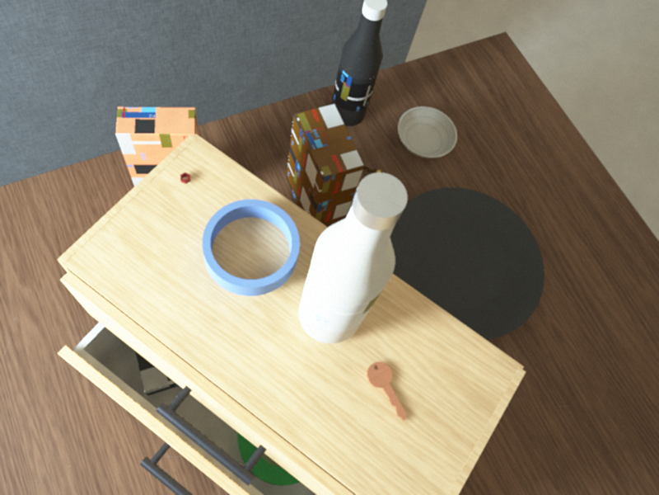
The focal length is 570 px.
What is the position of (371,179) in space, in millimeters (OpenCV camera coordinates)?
(25, -40, 335)

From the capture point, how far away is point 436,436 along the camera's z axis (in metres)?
0.507

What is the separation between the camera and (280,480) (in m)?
0.676

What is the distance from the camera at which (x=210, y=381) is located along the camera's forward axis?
1.674ft

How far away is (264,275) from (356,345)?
0.359ft

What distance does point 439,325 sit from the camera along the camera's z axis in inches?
21.66

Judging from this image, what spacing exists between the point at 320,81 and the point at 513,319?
802 mm

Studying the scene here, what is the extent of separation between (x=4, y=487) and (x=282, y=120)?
2.073 ft

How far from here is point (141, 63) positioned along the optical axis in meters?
1.062

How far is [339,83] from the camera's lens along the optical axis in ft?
2.837

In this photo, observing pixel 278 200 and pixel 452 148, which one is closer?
pixel 278 200

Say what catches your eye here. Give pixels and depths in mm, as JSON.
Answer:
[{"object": "bottle", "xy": [352, 261], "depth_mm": 380}, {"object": "bowl", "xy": [427, 132], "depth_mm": 950}, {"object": "key", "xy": [383, 382], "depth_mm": 517}]

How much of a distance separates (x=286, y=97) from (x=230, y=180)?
834 mm

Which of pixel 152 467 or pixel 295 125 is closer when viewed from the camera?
pixel 152 467

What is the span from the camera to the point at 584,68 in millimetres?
2024

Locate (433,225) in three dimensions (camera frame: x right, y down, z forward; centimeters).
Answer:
(16.1, -3.4, 87.8)

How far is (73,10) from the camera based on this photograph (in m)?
0.901

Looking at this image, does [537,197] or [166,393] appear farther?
[537,197]
